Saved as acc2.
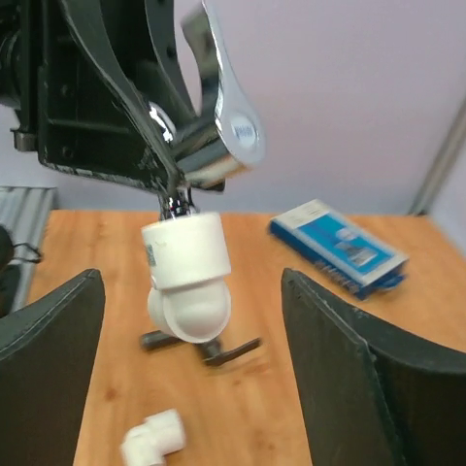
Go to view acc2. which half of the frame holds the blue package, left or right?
Right

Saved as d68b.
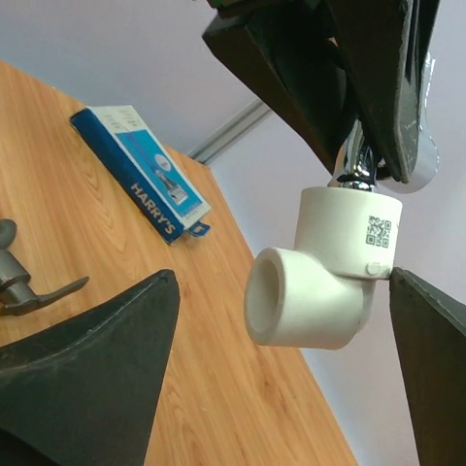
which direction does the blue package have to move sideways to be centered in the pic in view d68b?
Right

